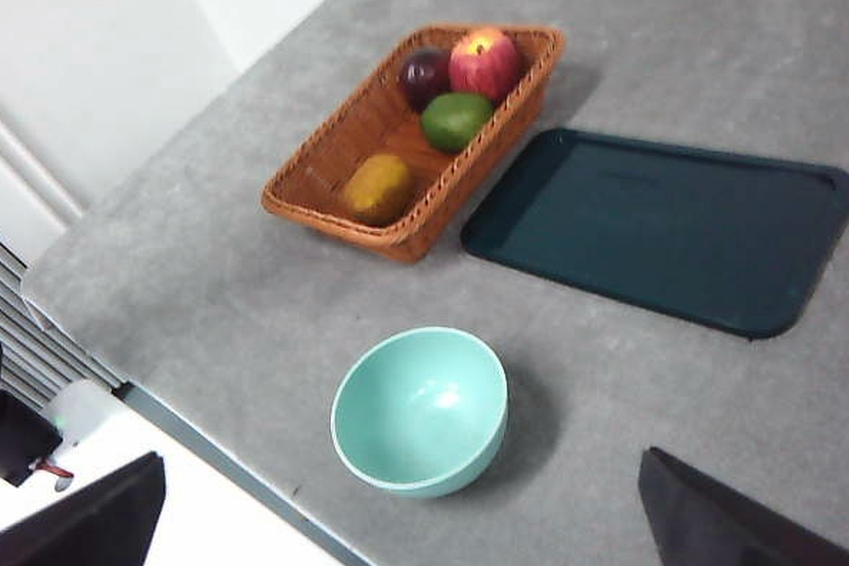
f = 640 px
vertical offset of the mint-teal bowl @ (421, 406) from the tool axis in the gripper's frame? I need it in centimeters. The up/down offset of the mint-teal bowl @ (421, 406) from the tool axis, in the gripper frame, is 15.8 cm down.
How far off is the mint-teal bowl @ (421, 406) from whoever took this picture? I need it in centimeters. Relative to the camera, the mint-teal bowl @ (421, 406) sits at a depth of 46.7 cm.
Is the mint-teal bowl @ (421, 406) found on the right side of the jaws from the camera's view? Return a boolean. true
